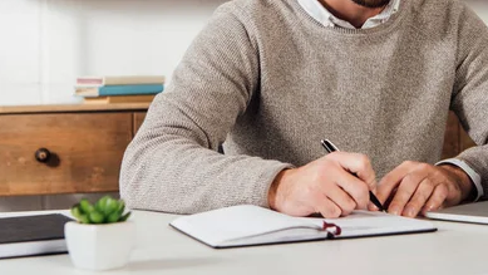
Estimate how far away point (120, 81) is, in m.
2.533
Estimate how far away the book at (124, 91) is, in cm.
252.3
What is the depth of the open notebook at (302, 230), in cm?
104.8
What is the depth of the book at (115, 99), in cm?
252.1
